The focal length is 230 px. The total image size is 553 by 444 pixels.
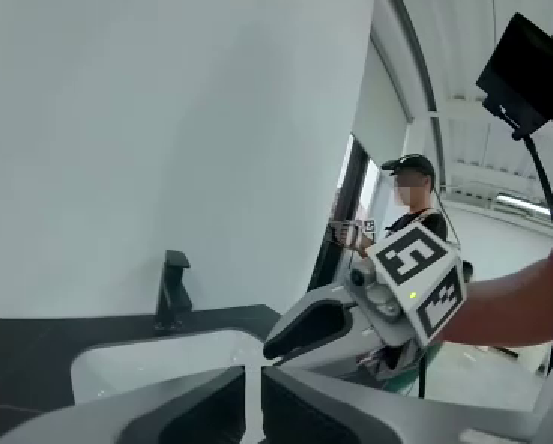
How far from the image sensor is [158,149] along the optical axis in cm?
45.0

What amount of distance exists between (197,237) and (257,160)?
0.906 feet

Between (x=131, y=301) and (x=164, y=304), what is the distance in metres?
0.097

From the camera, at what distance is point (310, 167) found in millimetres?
830

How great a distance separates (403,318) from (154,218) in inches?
19.41

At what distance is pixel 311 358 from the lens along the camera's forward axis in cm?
17.2

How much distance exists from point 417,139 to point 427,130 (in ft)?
0.701

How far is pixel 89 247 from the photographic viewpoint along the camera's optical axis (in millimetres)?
372

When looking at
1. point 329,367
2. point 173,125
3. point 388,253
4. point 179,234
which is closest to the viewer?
point 329,367

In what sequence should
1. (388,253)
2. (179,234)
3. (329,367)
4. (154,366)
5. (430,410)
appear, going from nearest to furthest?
(430,410) → (329,367) → (388,253) → (154,366) → (179,234)

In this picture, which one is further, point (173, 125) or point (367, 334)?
point (173, 125)

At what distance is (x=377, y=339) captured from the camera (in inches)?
6.91

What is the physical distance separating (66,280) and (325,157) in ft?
2.943

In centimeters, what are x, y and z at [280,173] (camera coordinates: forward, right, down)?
(72.6, 1.3, -15.3)

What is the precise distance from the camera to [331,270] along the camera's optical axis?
1.754m

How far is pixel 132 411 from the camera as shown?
0.048 metres

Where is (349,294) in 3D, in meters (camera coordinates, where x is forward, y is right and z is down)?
(0.226, 0.078, 0.074)

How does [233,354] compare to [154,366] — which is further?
[233,354]

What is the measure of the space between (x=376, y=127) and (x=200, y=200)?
1.533 meters

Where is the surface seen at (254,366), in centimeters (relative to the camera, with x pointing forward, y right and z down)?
(48.3, -4.9, 35.2)

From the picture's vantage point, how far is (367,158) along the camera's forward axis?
165.2 cm

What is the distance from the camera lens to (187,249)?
0.541m
